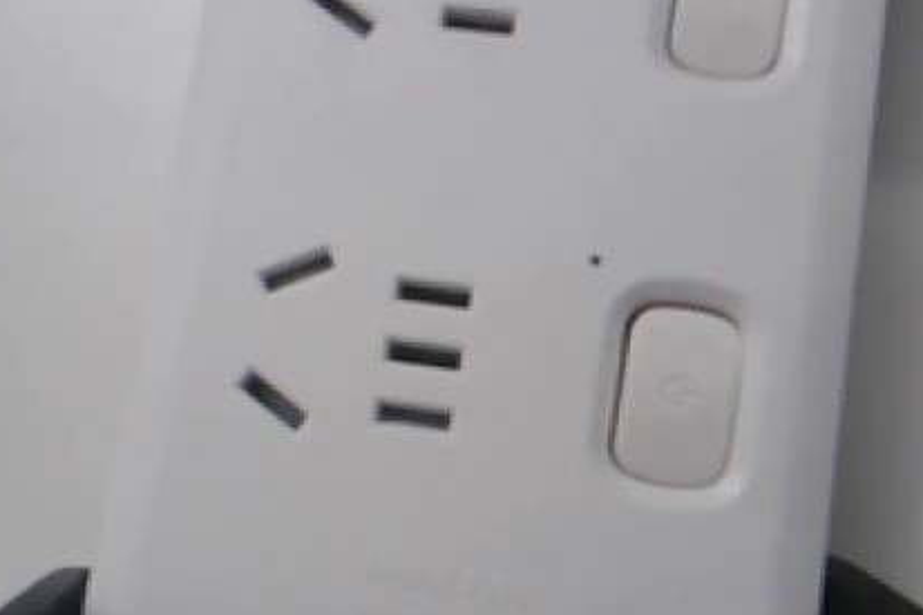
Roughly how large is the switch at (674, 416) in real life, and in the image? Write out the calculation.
Physical span: about 1.7 cm
Opposite edges: (665, 483), (690, 310)
Span in the image = sqrt((690 - 665)^2 + (483 - 310)^2) = 175 px
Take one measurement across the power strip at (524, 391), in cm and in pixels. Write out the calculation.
Physical span: about 6.6 cm
Opposite edges: (150, 350), (834, 426)
Span in the image = sqrt((834 - 150)^2 + (426 - 350)^2) = 688 px
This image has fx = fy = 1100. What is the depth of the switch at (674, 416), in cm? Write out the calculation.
Depth = focal length * physical span / span in the image = 1100 * 1.7 / 175 = 10.7 cm
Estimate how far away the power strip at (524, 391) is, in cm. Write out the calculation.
Depth = focal length * physical span / span in the image = 1100 * 6.6 / 688 = 10.6 cm
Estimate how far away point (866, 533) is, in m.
0.135
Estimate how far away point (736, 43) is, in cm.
11.0
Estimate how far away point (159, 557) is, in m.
0.105
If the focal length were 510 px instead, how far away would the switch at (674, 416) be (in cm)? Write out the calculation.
Depth = focal length * physical span / span in the image = 510 * 1.7 / 175 = 5.0 cm
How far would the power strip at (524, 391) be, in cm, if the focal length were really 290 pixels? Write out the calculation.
Depth = focal length * physical span / span in the image = 290 * 6.6 / 688 = 2.8 cm
